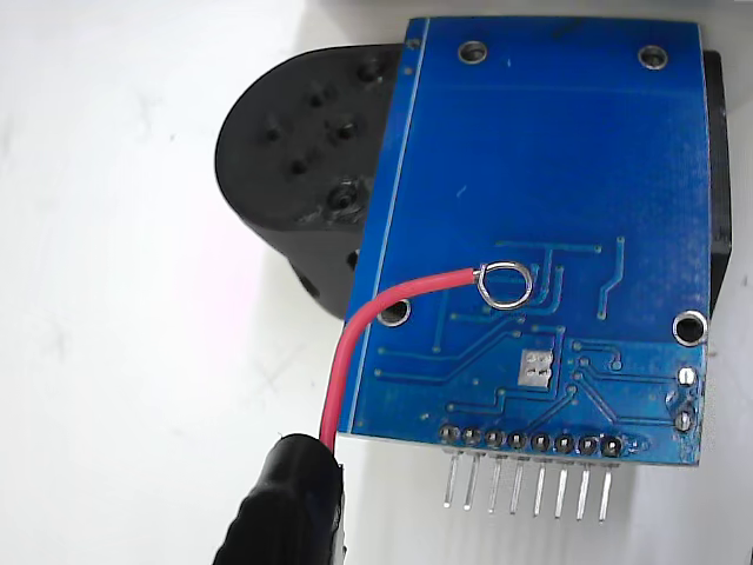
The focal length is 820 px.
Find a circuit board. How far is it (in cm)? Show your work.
Location: (553, 165)
Endpoints: (367, 221), (709, 246)
Span in the image = √((709 − 367)² + (246 − 221)²) = 343 px
Real span ≈ 8.3 cm
Distance = focal length × real span ÷ span in the image = 820 × 8.3 ÷ 343 = 19.8 cm
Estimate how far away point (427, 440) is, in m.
0.174
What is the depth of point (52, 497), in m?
0.282
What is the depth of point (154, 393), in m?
0.287
